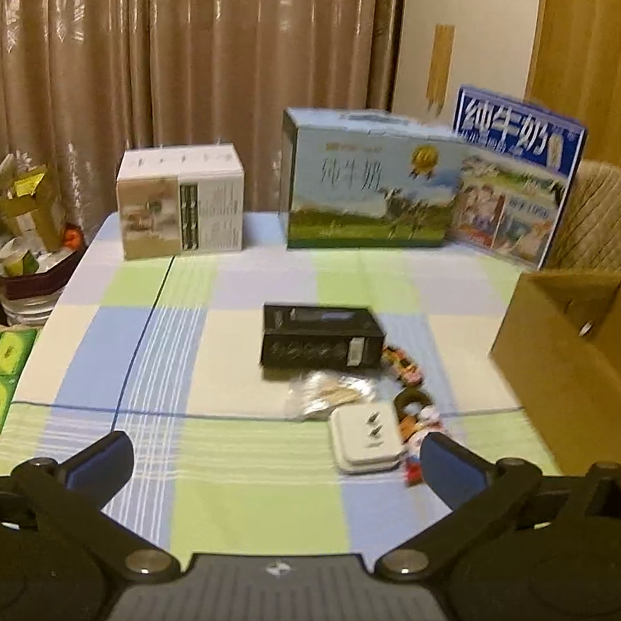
Q: Sanity check: how long is the black box located at (303, 336) really? Roughly is fine.
A: around 12 cm
